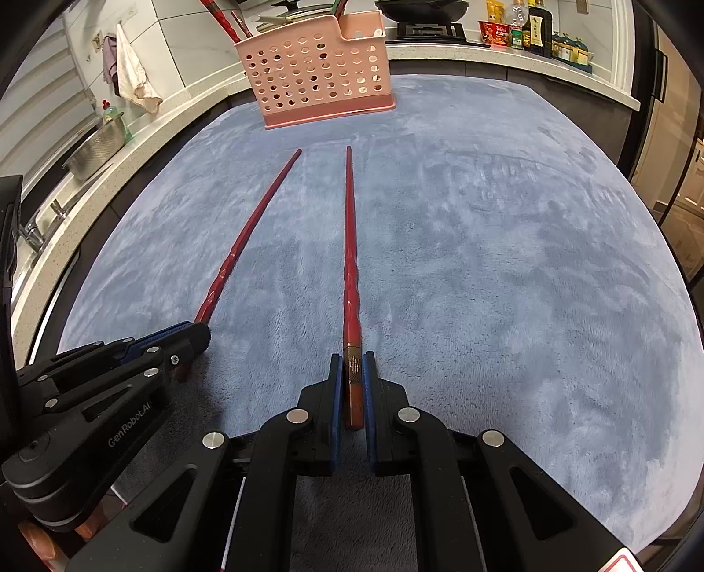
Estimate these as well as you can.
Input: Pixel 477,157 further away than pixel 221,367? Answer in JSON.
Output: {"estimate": true}
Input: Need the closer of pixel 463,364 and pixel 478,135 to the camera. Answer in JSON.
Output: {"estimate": "pixel 463,364"}
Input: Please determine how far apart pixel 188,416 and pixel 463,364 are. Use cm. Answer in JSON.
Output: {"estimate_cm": 15.0}
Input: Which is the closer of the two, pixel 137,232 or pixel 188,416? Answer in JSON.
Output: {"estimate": "pixel 188,416"}
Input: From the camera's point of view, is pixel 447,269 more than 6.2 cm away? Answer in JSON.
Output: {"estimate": true}
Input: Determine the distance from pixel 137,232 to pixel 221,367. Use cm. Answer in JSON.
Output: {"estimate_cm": 25.8}
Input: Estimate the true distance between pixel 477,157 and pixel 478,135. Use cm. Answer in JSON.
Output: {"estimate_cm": 5.3}
